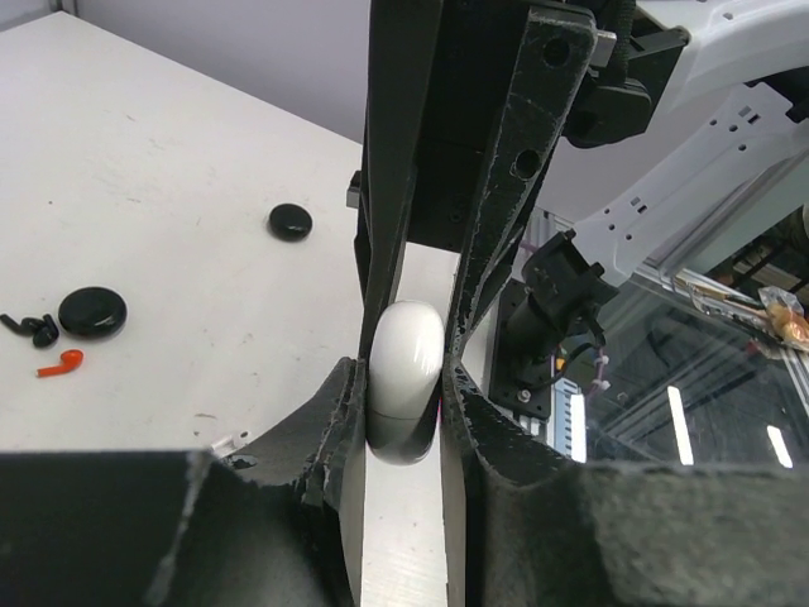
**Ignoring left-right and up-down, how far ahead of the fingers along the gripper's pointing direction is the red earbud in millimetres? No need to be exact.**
132

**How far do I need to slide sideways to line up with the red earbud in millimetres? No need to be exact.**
264 to the left

